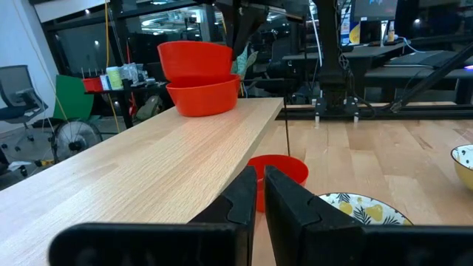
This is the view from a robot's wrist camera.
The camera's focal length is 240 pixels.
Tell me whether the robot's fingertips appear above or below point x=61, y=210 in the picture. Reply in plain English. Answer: In the picture, the robot's fingertips are above point x=61, y=210.
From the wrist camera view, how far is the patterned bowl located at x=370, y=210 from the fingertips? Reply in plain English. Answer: From the end effector fingertips to the patterned bowl located at x=370, y=210 it is 243mm.
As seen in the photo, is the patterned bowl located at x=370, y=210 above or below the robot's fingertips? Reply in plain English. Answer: The patterned bowl located at x=370, y=210 appears below the robot's fingertips in the photo.
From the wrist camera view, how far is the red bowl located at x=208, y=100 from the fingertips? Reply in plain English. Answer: From the end effector fingertips to the red bowl located at x=208, y=100 it is 265mm.
